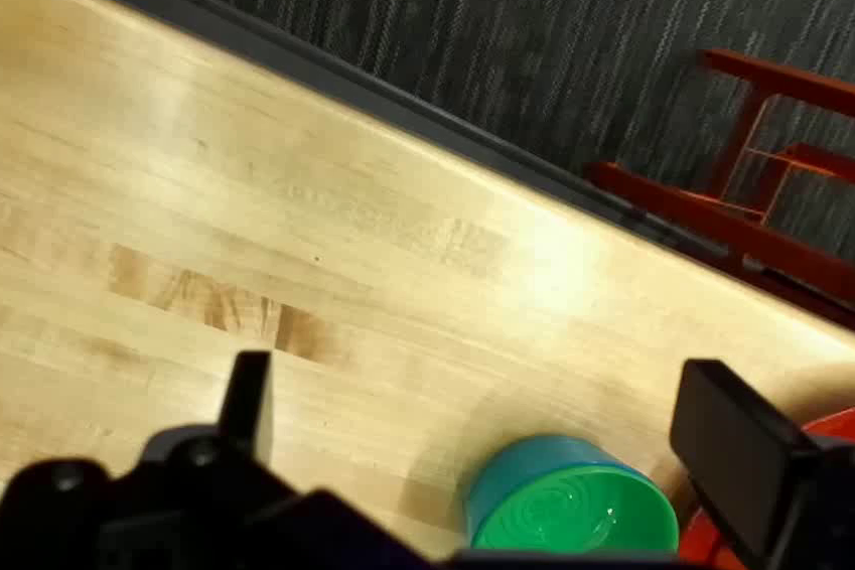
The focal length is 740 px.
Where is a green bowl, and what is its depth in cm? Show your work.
Location: (523, 517)
Edge pixels: (467, 493), (663, 493)
Apparent size = 663 − 467 = 196 px
Actual size ≈ 10.8 cm
Depth = focal length × actual size / apparent size = 740 × 10.8 / 196 = 40.8 cm
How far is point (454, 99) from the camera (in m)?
1.308
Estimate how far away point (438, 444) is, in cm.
43.7
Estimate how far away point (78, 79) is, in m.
0.340
